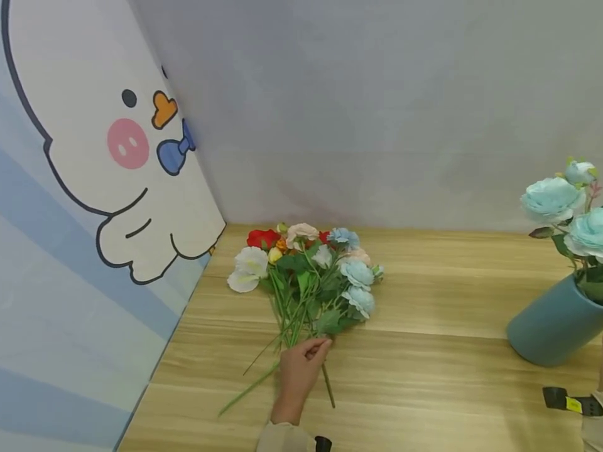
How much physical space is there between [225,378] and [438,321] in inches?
16.20

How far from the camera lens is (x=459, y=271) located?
67.2cm

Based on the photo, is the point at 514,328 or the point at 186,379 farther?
the point at 186,379

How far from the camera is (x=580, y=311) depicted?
15.50 inches

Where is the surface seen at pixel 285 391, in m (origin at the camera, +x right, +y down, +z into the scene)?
(-0.022, 0.268, 0.469)

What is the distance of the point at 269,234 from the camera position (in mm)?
774

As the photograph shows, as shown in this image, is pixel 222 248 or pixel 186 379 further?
pixel 222 248

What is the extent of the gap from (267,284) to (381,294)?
9.76 inches

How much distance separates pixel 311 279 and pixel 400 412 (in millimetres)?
306

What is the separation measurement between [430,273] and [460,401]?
10.91 inches

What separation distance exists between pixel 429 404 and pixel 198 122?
718mm

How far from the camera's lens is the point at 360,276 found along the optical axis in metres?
0.61

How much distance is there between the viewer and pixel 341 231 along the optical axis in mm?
688

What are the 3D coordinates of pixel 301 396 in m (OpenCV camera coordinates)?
(0.000, 0.277, 0.468)

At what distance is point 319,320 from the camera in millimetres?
594

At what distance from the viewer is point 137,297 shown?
571mm

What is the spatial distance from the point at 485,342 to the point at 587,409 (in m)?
0.22

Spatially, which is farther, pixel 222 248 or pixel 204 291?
pixel 222 248

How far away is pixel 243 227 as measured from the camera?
2.913 feet

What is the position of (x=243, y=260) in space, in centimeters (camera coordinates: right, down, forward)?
(-12.3, 8.2, 70.0)

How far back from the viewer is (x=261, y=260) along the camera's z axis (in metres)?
0.71

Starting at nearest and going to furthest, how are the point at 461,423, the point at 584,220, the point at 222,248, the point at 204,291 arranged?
the point at 584,220
the point at 461,423
the point at 204,291
the point at 222,248

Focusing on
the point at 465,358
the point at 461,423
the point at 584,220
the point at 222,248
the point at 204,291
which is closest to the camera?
the point at 584,220
